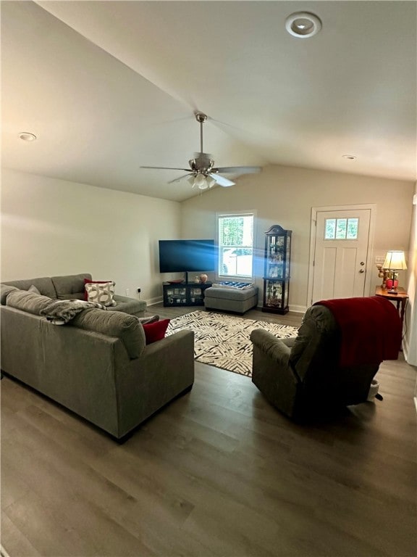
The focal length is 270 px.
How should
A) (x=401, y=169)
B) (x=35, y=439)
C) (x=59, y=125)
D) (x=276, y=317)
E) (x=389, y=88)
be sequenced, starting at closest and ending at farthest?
(x=389, y=88) → (x=35, y=439) → (x=59, y=125) → (x=401, y=169) → (x=276, y=317)

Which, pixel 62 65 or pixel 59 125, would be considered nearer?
pixel 62 65

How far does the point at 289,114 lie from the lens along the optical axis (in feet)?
7.90

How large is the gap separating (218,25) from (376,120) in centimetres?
145

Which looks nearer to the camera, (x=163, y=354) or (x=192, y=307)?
(x=163, y=354)

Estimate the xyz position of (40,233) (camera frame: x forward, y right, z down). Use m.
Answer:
(4.04, -2.54, -0.69)

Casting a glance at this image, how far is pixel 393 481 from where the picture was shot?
5.47 feet

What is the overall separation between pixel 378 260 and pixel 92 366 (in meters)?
4.62

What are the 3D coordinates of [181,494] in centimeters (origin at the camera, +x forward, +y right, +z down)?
(157, -16, 127)

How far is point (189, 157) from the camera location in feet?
14.5

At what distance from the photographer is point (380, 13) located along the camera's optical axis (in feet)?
3.65

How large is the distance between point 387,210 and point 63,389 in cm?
508

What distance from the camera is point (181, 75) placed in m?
2.17

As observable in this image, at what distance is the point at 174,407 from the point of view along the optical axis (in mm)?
2389

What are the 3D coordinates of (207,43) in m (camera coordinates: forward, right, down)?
(1.61, -0.01, -1.41)

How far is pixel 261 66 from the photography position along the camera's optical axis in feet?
5.60

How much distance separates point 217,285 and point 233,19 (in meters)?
4.53

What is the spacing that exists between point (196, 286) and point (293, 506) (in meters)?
4.60

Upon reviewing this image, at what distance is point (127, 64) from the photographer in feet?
7.34

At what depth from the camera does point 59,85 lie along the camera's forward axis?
2.38 m

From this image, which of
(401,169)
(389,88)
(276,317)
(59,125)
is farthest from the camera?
(276,317)

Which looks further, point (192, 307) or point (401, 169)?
point (192, 307)

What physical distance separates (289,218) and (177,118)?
298 centimetres
